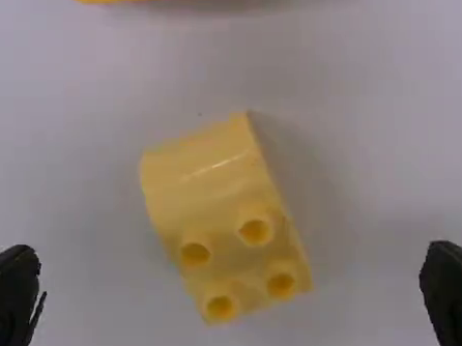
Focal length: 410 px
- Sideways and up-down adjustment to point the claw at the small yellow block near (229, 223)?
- Jog 0.1cm left and 0.8cm up.
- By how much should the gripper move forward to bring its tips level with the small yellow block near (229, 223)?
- Looks like 0.6cm.
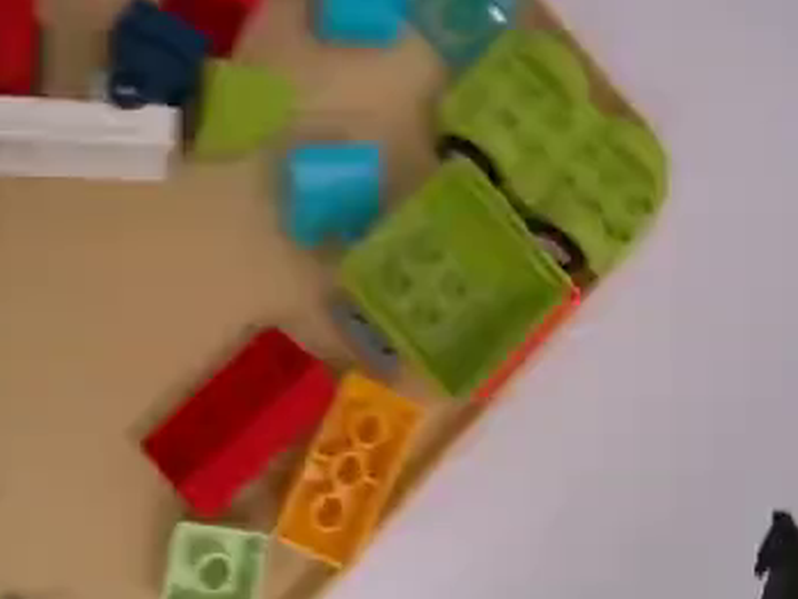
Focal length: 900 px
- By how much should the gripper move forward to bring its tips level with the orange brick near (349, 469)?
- Looks like 18.6cm.
